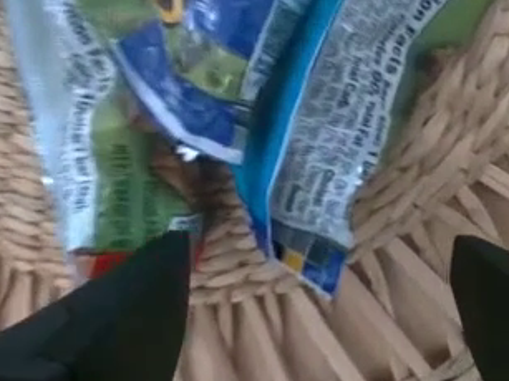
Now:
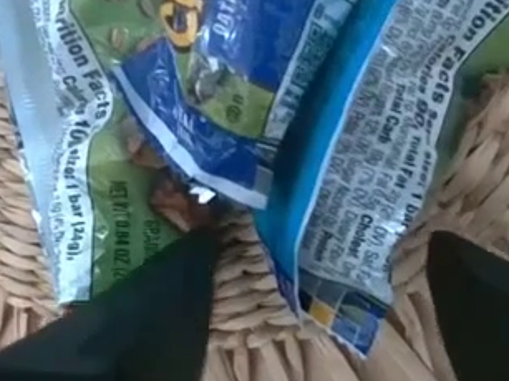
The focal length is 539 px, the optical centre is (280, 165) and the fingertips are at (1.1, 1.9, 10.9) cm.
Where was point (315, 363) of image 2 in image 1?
[292, 315]
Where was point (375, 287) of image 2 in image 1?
[337, 233]
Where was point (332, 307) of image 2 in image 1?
[302, 255]
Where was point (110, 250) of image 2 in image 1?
[111, 206]
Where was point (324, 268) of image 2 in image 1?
[293, 217]
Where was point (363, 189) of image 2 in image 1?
[326, 147]
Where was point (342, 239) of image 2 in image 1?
[308, 190]
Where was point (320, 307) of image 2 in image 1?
[292, 255]
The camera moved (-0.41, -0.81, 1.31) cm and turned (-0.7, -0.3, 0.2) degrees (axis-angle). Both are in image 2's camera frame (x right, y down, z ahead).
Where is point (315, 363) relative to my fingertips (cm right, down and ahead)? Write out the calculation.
Same point in image 1: (292, 315)
Lens distortion: small
Corrected for the turn = (292, 315) rotated by (0.7, 0.3, -0.2) degrees = (295, 308)
Shift in y = 308 − 363 = -55 px
Pixels from centre = 308 − 165 = 143 px
Depth = (focal length × move down − pixels from centre × move ahead) / shift = (539 × (-0.81) − 143 × 1.31) / (-55) = (-436.59 − 187.33) / (-55) = -623.92 / (-55) = 11.3 cm
Right of the camera = (x − centre x) × depth / focal length = (315 − 280) × 11.3 / 539 = 0.7 cm
Down from the camera = (y − centre y) × depth / focal length = (363 − 165) × 11.3 / 539 = 4.2 cm
From the fingertips = (right, down, depth) − fingertips = (0.7, 4.2, 11.3) − (1.1, 1.9, 10.9) = (-0.4, 2.3, 0.4) cm
Between the fingers? no
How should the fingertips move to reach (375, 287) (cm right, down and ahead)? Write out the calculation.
Same point in image 1: (337, 233)
Lens distortion: small
Corrected for the turn = (337, 233) rotated by (0.7, 0.3, -0.2) degrees = (340, 226)
Shift in y = 226 − 287 = -61 px
Pixels from centre = 226 − 165 = 61 px
Depth = (focal length × move down − pixels from centre × move ahead) / shift = (539 × (-0.81) − 61 × 1.31) / (-61) = (-436.59 − 79.91) / (-61) = -516.5 / (-61) = 8.5 cm
Right of the camera = (x − centre x) × depth / focal length = (375 − 280) × 8.5 / 539 = 1.5 cm
Down from the camera = (y − centre y) × depth / focal length = (287 − 165) × 8.5 / 539 = 1.9 cm
From the fingertips = (right, down, depth) − fingertips = (1.5, 1.9, 8.5) − (1.1, 1.9, 10.9) = (0.4, 0.0, -2.4) cm
Between the fingers? yes
